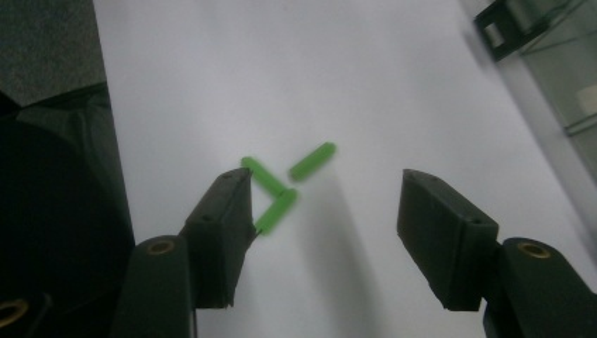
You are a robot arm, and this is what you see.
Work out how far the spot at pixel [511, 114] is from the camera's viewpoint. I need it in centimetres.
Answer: 15.6 centimetres
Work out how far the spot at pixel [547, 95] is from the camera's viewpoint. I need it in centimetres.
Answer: 15.5 centimetres
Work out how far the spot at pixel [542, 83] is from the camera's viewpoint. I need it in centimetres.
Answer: 15.5 centimetres
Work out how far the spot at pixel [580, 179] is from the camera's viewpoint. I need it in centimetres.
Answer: 14.7 centimetres
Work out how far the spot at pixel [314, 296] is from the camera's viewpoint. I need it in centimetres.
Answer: 13.5 centimetres
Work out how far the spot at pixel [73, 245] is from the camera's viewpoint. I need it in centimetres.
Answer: 18.0 centimetres
